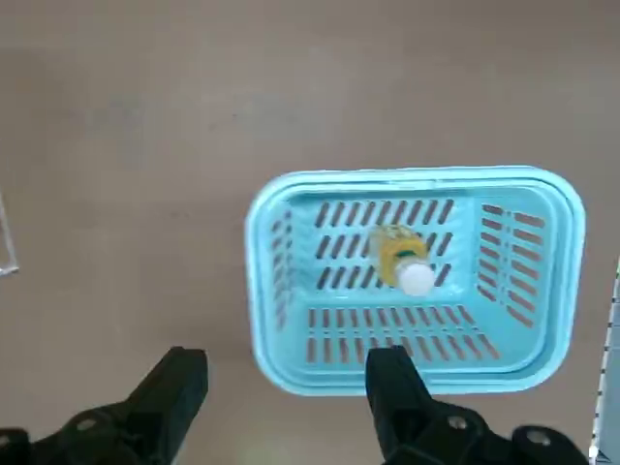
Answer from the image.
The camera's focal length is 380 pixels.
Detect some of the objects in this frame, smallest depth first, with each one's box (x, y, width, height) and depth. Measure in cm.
small yellow bottle: [371, 225, 64, 71], 41.7 cm
light blue plastic basket: [246, 167, 339, 228], 45.5 cm
clear plastic object: [0, 196, 18, 81], 55.9 cm

